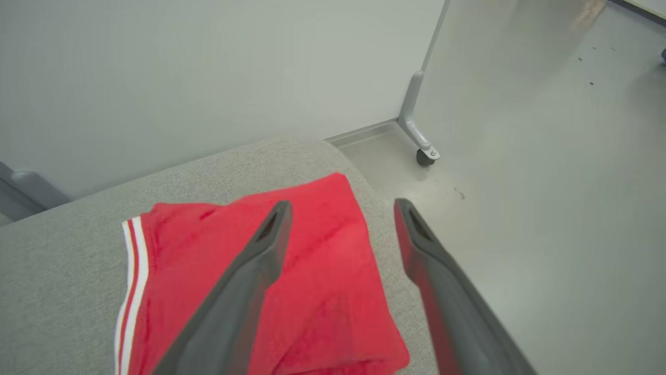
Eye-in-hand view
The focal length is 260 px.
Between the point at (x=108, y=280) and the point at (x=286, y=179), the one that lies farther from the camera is the point at (x=286, y=179).
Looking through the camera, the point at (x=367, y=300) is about 23.8 cm away.
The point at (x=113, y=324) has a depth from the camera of 21.8 cm.
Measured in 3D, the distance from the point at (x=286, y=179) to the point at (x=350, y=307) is 17.2 cm.
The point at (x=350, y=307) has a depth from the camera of 23.0 cm.
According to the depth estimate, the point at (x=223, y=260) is 22.1 cm from the camera.
